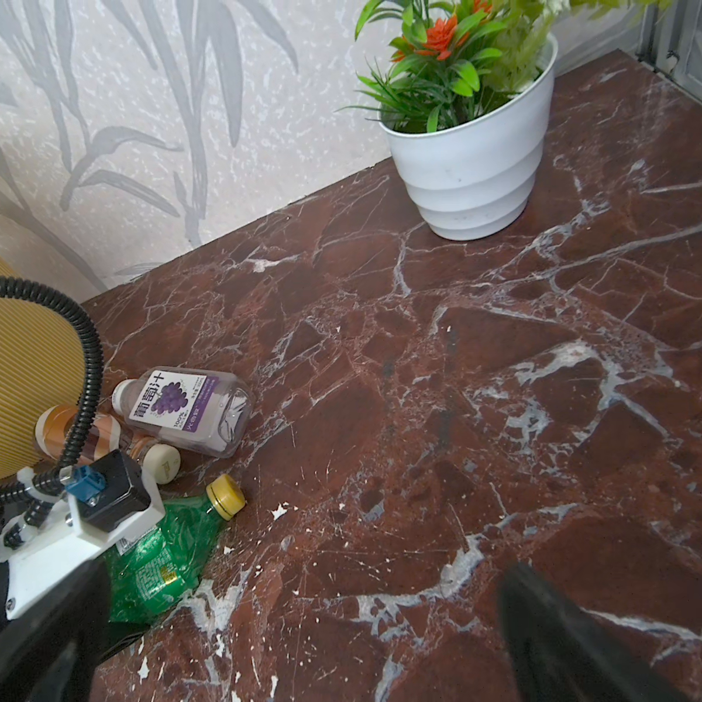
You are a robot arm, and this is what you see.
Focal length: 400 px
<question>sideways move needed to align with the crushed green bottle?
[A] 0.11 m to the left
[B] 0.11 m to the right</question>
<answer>A</answer>
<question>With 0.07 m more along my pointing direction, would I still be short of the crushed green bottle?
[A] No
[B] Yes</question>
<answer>B</answer>
